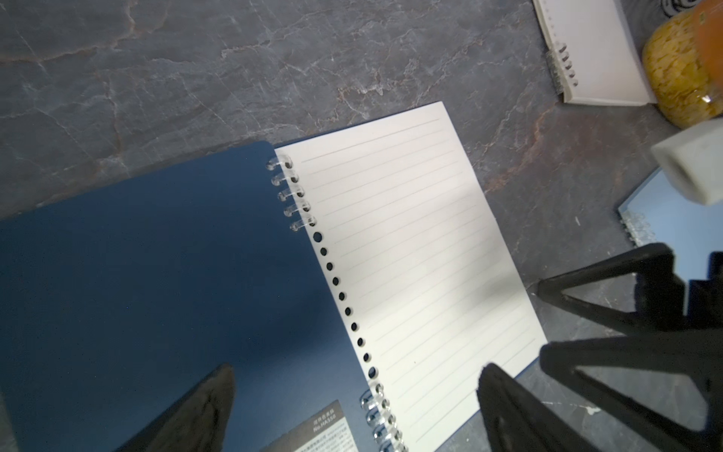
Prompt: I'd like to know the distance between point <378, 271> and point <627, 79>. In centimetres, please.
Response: As the crow flies, point <378, 271> to point <627, 79> is 37.5 cm.

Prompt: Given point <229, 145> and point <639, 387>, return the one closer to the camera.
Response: In this photo, of point <229, 145> and point <639, 387>, the one closer to the camera is point <229, 145>.

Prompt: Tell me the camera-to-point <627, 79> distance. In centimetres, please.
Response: The range from the camera to point <627, 79> is 29.4 cm.

